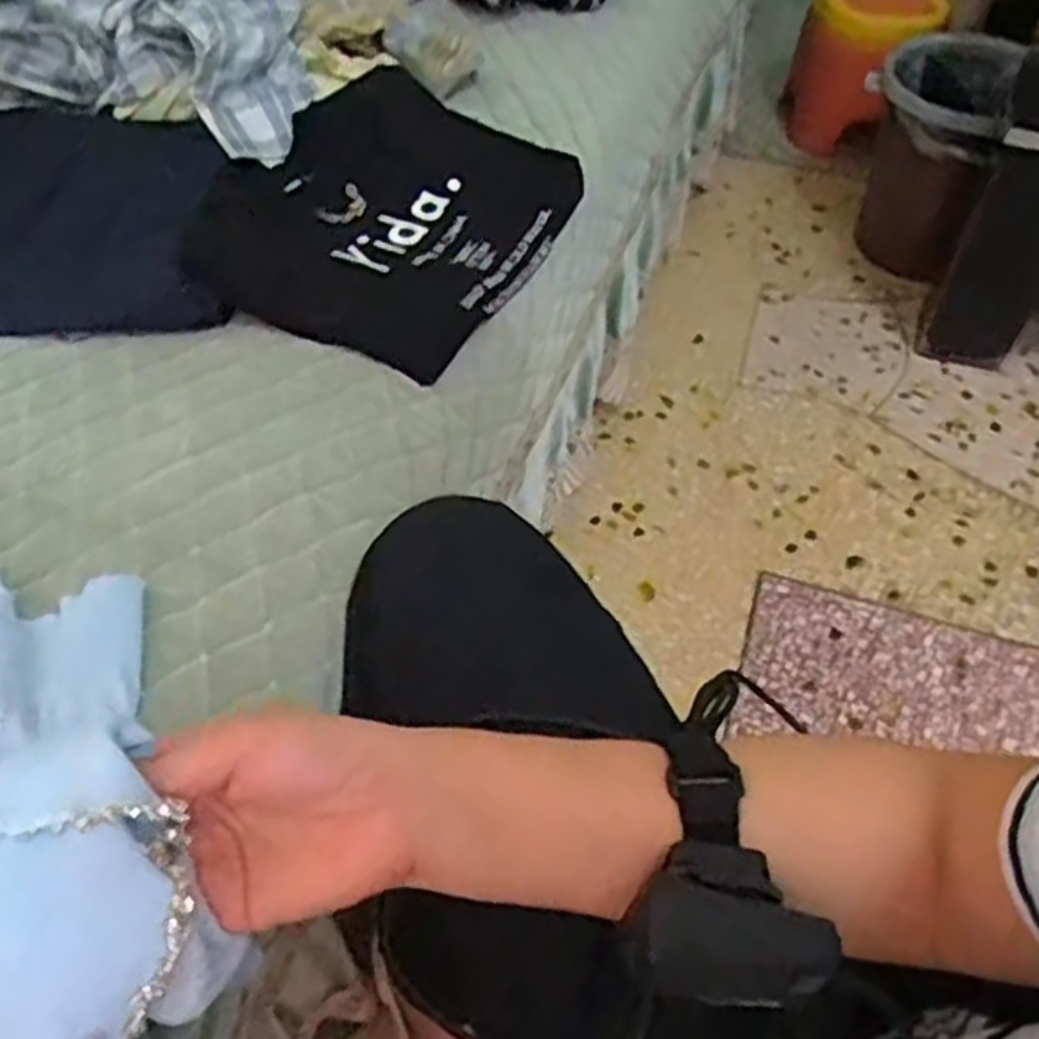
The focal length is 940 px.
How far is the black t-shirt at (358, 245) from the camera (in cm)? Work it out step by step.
Opposite edges: (228, 161), (503, 306)
True size ≈ 27.0 cm
Size in pixels = √((503 − 228)² + (306 − 161)²) = 311 px
Distance = focal length × true size ÷ size in pixels = 940 × 27.0 ÷ 311 = 81.6 cm
